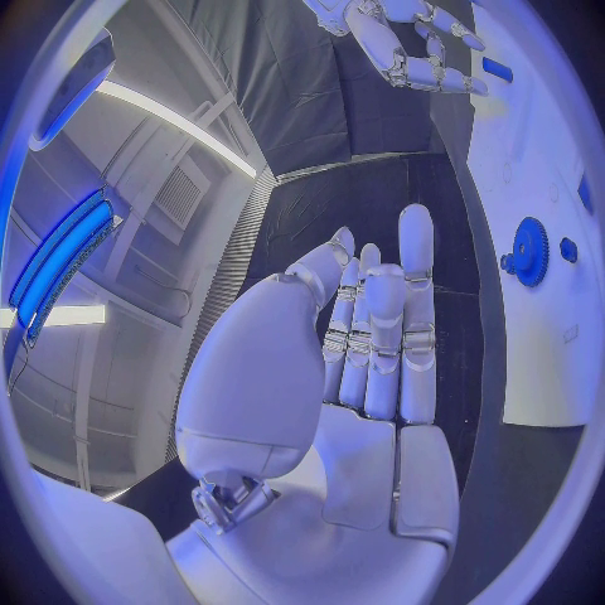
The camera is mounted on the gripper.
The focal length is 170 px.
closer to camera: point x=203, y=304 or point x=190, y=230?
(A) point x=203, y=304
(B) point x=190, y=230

A

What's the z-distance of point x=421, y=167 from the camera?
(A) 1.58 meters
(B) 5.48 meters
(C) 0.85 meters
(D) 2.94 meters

C

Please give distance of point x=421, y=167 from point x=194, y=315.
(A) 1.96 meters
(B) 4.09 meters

A

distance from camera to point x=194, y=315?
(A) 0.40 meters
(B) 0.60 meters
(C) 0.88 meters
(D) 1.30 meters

D

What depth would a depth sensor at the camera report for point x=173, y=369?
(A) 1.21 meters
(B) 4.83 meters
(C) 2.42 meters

A

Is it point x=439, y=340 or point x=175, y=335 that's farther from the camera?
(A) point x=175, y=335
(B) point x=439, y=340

A

